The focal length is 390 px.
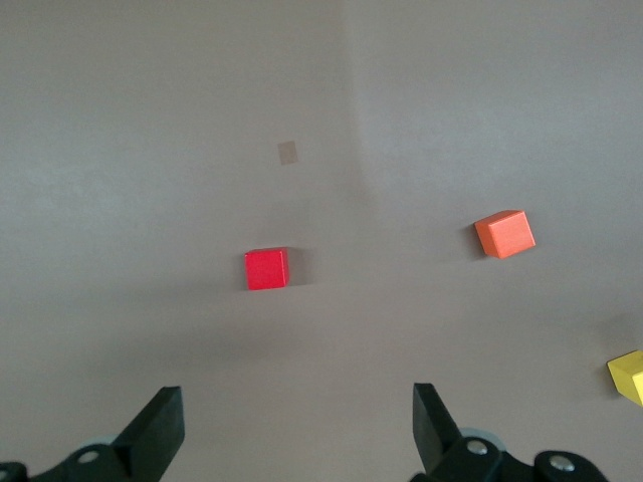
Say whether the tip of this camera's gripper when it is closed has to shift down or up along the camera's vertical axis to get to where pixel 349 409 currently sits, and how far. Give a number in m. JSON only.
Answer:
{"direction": "down", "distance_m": 0.175}

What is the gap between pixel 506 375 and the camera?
0.559 metres

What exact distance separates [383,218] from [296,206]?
12.0 centimetres

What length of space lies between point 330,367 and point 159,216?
319 mm

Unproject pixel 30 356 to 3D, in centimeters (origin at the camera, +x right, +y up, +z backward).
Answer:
(-42.1, -16.0, -55.2)

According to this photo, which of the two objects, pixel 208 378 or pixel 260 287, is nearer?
pixel 260 287

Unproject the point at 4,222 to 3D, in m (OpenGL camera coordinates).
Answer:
(-0.443, 0.032, -0.534)

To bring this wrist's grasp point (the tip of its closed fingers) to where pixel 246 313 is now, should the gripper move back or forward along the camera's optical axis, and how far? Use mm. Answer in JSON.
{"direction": "forward", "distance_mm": 384}

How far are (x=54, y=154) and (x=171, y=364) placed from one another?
33.1 centimetres

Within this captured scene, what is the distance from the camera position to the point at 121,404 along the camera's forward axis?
55.9 centimetres

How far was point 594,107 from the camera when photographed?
525 millimetres

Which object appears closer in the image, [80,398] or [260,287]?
[260,287]

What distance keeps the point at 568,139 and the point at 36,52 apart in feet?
2.376

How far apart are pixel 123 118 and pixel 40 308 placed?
0.958ft

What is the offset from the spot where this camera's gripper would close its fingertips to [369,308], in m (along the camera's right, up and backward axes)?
(0.073, -0.027, -0.384)

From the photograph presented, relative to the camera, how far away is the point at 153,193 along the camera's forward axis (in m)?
0.532

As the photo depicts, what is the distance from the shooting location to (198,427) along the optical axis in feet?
1.847

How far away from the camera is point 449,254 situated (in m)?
0.542

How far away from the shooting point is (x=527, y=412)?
0.564 meters

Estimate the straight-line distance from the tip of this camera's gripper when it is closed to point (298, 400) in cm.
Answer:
42.8

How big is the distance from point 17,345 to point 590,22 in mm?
907

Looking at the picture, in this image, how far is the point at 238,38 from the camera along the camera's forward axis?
513 mm

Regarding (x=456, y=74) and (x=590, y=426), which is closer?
(x=456, y=74)

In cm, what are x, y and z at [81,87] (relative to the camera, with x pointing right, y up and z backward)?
(-32.6, 21.1, -51.8)

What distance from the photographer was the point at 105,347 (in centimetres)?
55.2
